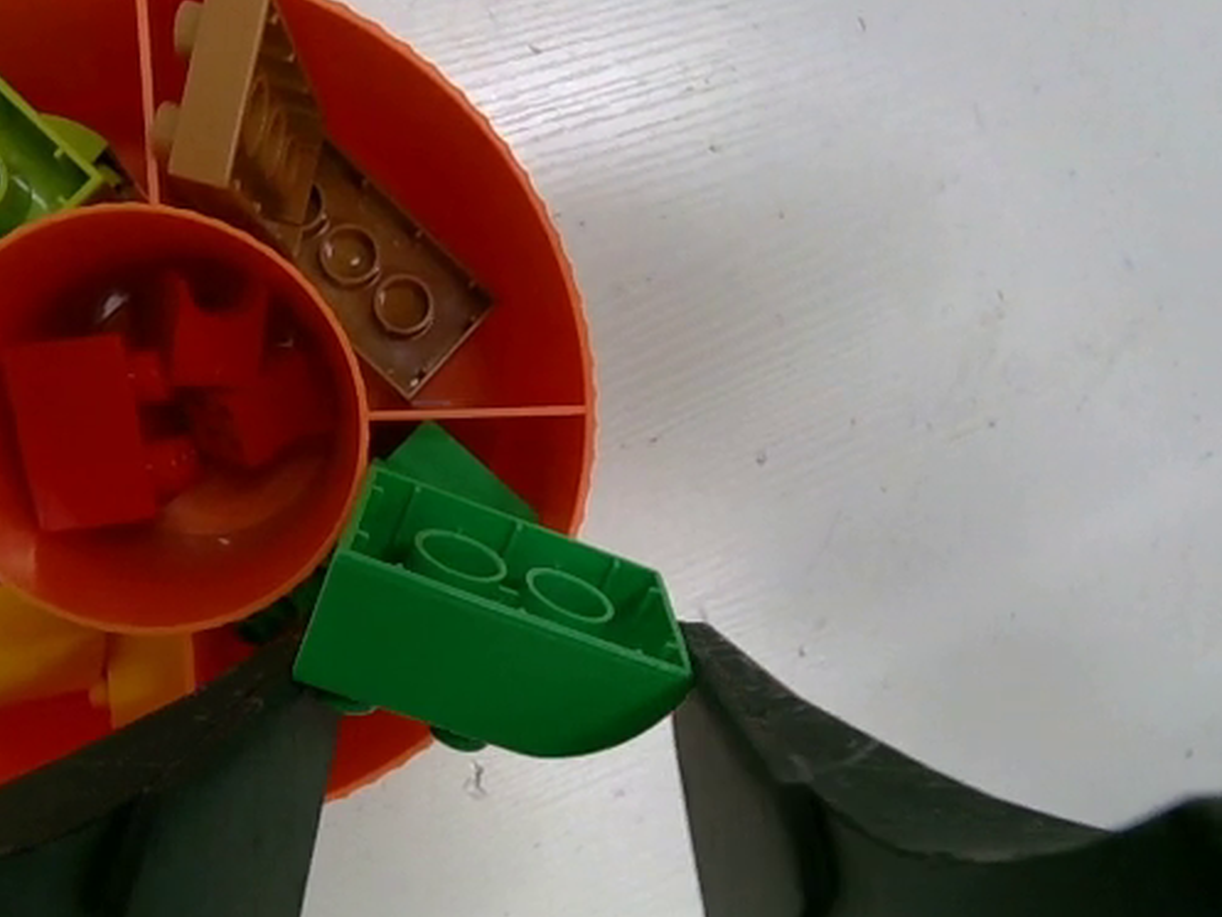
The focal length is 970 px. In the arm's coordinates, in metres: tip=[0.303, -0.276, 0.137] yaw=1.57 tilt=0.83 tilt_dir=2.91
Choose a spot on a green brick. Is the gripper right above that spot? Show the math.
Green brick: at (492, 625)
Spot straight below the gripper: (498, 642)
Offset right in the picture ≈ -0.007 m
Offset up in the picture ≈ 0.008 m
Picture right, in the arm's axes = (cos(yaw), sin(yaw)) = (cos(1.57), sin(1.57)) = (0.001, 1.000)
Picture up, in the arm's axes = (-sin(yaw), cos(yaw)) = (-1.000, 0.001)
Move = offset right × picture right + offset up × picture up = -0.007 × (0.001, 1.000) + 0.008 × (-1.000, 0.001) = (-0.008, -0.007) m
New position = tip + move = (0.303, -0.276) + (-0.008, -0.007) = (0.295, -0.283) m
Distance to move = √((-0.008)² + (-0.007)²) = 0.011 m
Lined up (within 0.02 m)? 0.011 < 0.02, so yes
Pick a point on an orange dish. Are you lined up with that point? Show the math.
Orange dish: at (510, 227)
Spot straight below the gripper: (498, 642)
Offset right in the picture ≈ 0.011 m
Offset up in the picture ≈ 0.071 m
Picture right, in the arm's axes = (cos(yaw), sin(yaw)) = (cos(1.57), sin(1.57)) = (0.001, 1.000)
Picture up, in the arm's axes = (-sin(yaw), cos(yaw)) = (-1.000, 0.001)
Move = offset right × picture right + offset up × picture up = 0.011 × (0.001, 1.000) + 0.071 × (-1.000, 0.001) = (-0.071, 0.011) m
New position = tip + move = (0.303, -0.276) + (-0.071, 0.011) = (0.232, -0.265) m
Distance to move = √((-0.071)² + 0.011²) = 0.072 m
Lined up (within 0.02 m)? 0.072 ≥ 0.02, so no
